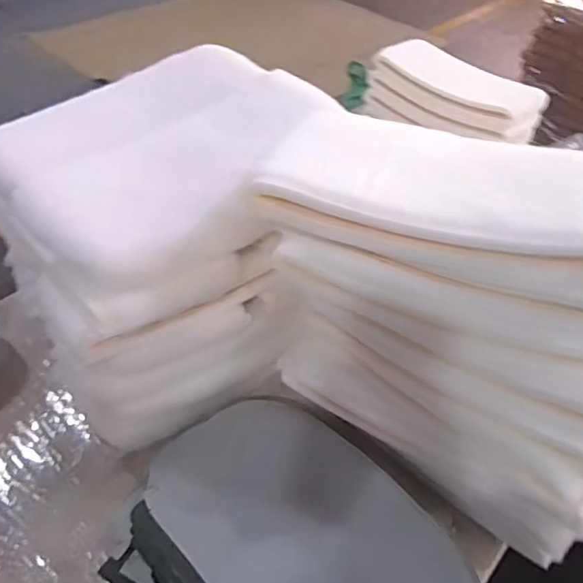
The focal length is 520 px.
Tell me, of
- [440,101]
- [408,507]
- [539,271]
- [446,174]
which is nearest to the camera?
[539,271]

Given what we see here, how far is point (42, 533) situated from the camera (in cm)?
81.4

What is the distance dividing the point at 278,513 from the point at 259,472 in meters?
0.063

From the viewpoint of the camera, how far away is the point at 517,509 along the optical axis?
602 mm

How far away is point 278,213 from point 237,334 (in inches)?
12.16

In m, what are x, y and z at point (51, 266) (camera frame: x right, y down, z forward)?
(-0.303, -0.031, 0.746)

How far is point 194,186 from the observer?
73.2 cm

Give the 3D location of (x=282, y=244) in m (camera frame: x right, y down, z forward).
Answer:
(-0.008, -0.058, 0.666)

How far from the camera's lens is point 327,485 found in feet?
2.367

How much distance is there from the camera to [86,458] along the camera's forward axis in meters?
0.878

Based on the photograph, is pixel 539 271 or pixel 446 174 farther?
pixel 446 174

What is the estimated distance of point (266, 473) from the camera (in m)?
0.739

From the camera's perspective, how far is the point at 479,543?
2.375ft

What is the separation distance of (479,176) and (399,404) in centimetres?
31.8

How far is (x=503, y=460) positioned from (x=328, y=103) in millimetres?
576

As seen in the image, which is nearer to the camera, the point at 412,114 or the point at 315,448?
the point at 315,448

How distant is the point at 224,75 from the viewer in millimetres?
893

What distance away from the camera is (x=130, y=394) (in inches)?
32.07

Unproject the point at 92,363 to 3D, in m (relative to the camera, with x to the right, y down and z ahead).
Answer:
(-0.258, 0.097, 0.754)

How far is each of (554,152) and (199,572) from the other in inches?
26.42

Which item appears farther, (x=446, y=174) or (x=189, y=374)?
(x=189, y=374)

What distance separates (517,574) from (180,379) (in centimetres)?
102.7

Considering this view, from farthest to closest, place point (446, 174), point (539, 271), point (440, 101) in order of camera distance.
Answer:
point (440, 101), point (446, 174), point (539, 271)
